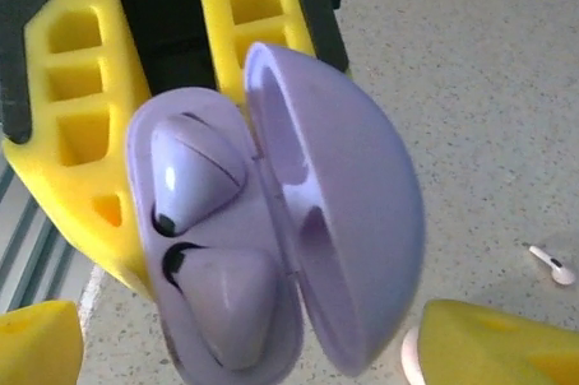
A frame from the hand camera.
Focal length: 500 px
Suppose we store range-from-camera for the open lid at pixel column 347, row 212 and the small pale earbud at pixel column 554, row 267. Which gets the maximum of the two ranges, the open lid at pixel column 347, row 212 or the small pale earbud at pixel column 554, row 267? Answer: the small pale earbud
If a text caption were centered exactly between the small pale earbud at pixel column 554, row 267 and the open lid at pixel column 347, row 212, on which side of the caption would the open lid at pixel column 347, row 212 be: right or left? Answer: left
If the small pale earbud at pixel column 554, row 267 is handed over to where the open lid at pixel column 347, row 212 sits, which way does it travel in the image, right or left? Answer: left
